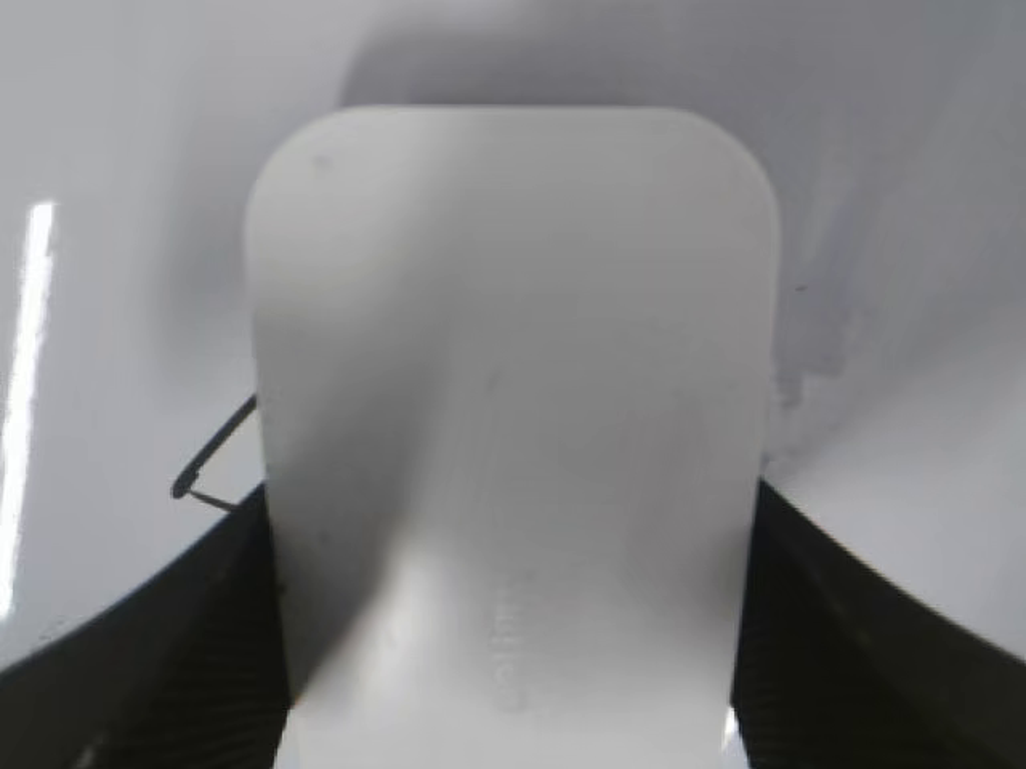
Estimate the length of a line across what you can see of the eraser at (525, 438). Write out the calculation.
Real size ≈ 6.1 cm
Opposite edges: (263, 438), (762, 438)
Apparent size = 762 - 263 = 499 px
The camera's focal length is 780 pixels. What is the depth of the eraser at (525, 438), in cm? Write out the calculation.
Depth = focal length * real size / apparent size = 780 * 6.1 / 499 = 9.5 cm
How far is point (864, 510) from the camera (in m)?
0.146
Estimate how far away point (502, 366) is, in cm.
9.4
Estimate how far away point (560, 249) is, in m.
0.091
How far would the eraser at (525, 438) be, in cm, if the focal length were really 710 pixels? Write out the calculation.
Depth = focal length * real size / apparent size = 710 * 6.1 / 499 = 8.7 cm
